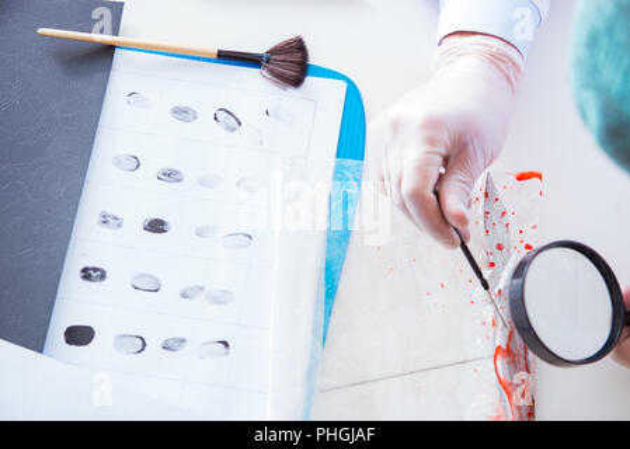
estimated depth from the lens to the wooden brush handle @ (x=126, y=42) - 66.2 centimeters
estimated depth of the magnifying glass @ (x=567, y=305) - 55.7 centimeters
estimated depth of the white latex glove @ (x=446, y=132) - 60.1 centimeters
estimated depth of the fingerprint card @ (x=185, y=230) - 63.5 centimeters
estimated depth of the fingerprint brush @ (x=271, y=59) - 66.9 centimeters
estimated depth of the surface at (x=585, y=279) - 56.0 centimeters
